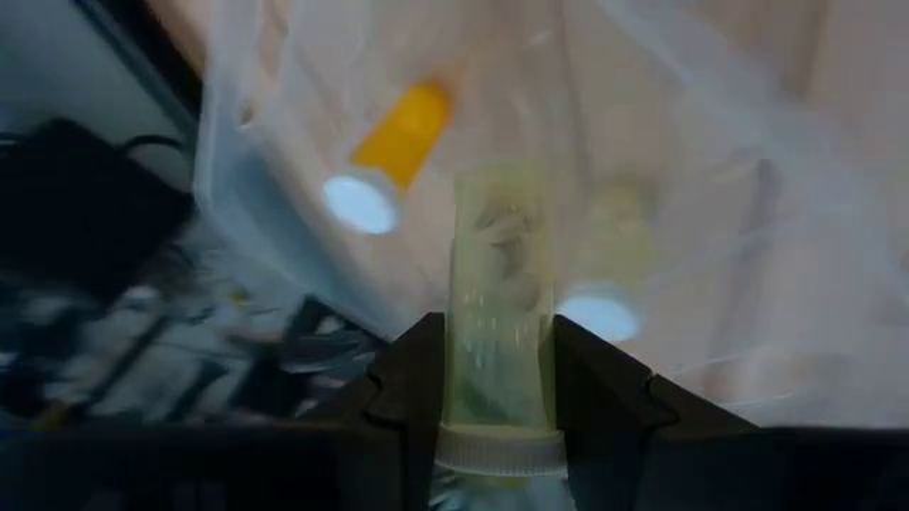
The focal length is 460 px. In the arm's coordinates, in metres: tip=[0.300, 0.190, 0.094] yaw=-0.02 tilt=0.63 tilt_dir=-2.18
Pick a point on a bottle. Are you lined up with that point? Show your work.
Bottle: pixel (497, 334)
Where the gripper would land if it went straight down: (500, 339)
Error right in the image ≈ 0.002 m
Error up in the image ≈ 0.013 m
Image right, in the arm's axes = (cos(yaw), sin(yaw)) = (cos(-0.02), sin(-0.02)) = (1.000, -0.020)
Image up, in the arm's axes = (-sin(yaw), cos(yaw)) = (0.020, 1.000)
Move = error right × image right + error up × image up = 0.002 × (1.000, -0.020) + 0.013 × (0.020, 1.000) = (0.002, 0.013) m
Target = tip + move = (0.300, 0.190) + (0.002, 0.013) = (0.302, 0.203) m
Distance to move = √(0.002² + 0.013²) = 0.013 m
Lined up (within 0.02 m)? 0.013 < 0.02, so yes
